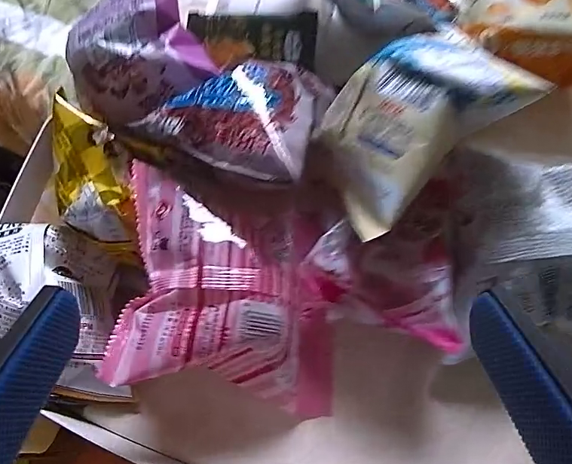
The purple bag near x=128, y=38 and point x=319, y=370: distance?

~20.0 cm

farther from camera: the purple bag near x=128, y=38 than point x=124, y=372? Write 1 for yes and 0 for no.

1

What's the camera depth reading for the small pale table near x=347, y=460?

~21.5 cm

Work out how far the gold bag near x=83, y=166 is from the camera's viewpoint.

~23.5 cm

